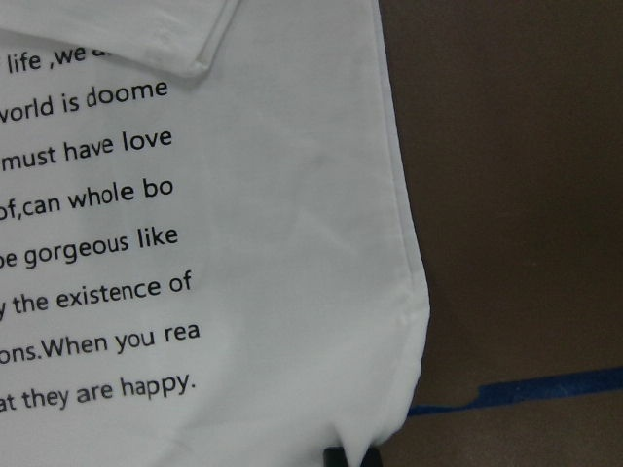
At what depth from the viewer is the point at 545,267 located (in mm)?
199

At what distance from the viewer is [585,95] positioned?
198 millimetres

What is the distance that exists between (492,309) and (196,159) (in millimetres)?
150

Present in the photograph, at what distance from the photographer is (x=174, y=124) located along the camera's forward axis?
0.681 ft

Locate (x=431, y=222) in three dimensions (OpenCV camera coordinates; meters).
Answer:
(0.053, -0.004, 0.202)

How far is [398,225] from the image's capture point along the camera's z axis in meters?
0.20

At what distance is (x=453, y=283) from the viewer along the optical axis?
20.2 centimetres

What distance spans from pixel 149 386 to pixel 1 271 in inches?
3.52

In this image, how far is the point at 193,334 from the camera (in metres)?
0.20

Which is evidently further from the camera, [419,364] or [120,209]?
[120,209]

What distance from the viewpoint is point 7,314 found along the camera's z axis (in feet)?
0.69

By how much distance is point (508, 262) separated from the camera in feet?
0.66

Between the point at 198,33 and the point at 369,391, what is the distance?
0.572 ft

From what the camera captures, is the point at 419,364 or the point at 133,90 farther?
the point at 133,90

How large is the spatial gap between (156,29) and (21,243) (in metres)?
0.12

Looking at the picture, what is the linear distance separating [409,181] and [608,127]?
0.09 meters

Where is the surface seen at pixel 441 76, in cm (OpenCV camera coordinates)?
(5.8, -7.0, 20.2)

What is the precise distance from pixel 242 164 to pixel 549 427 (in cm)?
18.0

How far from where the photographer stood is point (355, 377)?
7.43 inches

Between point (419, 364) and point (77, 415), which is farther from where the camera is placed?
point (77, 415)

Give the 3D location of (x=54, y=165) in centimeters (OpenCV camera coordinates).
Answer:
(-12.1, -3.1, 21.1)
